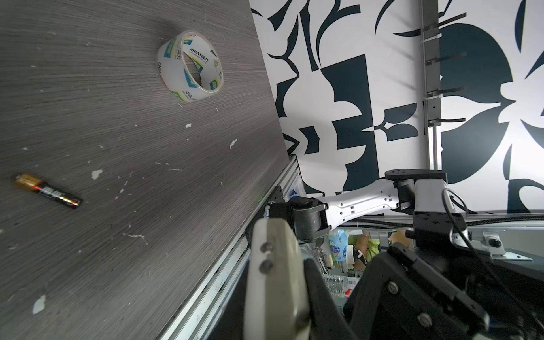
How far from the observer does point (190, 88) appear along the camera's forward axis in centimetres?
27.3

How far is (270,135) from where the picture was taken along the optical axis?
1.921 ft

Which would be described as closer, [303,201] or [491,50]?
[303,201]

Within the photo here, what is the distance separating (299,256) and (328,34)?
25.79 inches

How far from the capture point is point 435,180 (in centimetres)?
41.1

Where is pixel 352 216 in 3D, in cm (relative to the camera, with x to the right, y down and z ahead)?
(16.5, 11.2, 42.3)

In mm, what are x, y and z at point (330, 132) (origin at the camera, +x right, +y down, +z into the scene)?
(185, -100, 679)

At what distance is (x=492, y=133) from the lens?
1.720 ft

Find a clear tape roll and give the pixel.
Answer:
(189, 66)

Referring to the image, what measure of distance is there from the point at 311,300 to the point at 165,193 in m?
0.257

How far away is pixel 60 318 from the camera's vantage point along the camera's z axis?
164 mm

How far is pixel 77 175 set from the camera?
0.602 ft

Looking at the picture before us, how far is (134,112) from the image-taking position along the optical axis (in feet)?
0.774

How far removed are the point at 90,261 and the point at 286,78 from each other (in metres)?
0.639

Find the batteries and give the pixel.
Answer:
(48, 191)

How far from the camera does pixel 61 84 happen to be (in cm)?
18.0

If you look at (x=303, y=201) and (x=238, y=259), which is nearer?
(x=238, y=259)

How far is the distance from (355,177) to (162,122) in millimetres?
638

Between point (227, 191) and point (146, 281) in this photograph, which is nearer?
point (146, 281)
